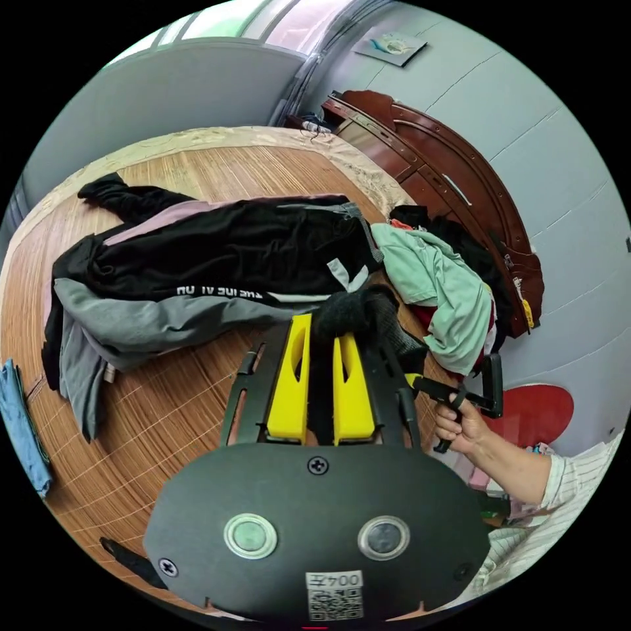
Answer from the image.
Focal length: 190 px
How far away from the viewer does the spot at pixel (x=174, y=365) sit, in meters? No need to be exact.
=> 0.29
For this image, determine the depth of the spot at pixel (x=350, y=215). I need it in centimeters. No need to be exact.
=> 55
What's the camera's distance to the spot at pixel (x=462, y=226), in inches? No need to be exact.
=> 27
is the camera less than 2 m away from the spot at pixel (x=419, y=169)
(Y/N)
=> Y
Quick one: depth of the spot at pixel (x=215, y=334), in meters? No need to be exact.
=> 0.33
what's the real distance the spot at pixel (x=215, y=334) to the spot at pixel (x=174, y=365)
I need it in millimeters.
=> 105
